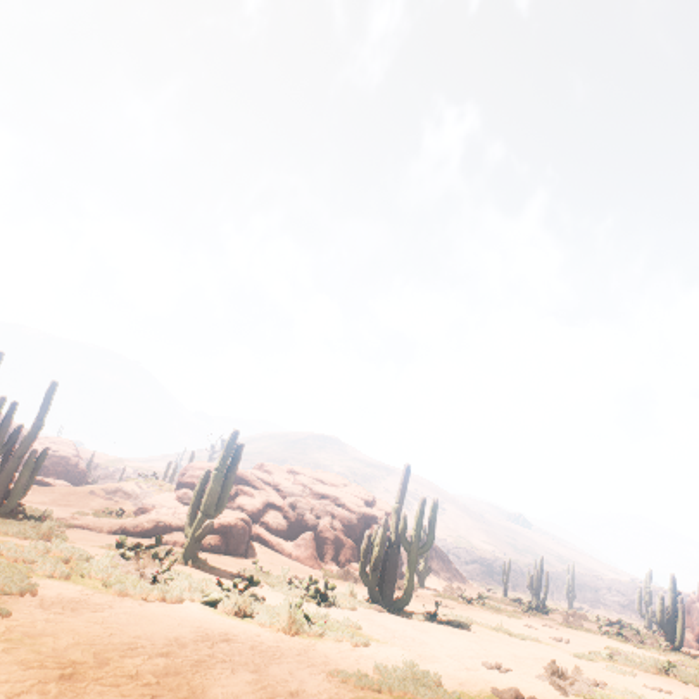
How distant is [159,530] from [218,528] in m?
2.10

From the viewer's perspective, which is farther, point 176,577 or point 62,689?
point 176,577

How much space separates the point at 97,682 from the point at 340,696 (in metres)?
2.34

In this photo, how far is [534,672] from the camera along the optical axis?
9.79 m

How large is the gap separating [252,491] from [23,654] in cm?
2385

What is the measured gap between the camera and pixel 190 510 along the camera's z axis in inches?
596

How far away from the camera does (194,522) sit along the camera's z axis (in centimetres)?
1508

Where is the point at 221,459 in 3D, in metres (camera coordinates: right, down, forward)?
(-3.35, 2.95, 15.20)

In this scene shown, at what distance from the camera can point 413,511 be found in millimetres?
80773

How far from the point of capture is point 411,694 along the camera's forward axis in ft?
20.0

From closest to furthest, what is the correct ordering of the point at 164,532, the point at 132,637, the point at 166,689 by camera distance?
the point at 166,689 < the point at 132,637 < the point at 164,532

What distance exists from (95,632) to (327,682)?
8.02 ft

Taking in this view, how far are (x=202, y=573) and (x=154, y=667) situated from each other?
28.5 feet

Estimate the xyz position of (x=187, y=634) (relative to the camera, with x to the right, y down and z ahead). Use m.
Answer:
(-1.90, 3.38, 6.88)

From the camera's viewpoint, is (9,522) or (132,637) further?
(9,522)

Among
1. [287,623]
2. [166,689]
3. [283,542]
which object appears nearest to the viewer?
[166,689]

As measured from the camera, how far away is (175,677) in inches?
200

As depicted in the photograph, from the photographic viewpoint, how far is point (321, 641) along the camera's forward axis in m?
8.37

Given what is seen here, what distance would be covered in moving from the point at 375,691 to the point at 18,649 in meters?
3.41

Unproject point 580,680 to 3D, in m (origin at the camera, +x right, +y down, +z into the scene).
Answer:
(3.38, 4.79, 8.06)

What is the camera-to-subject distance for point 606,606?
66.7 metres

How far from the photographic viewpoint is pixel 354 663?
7.22m
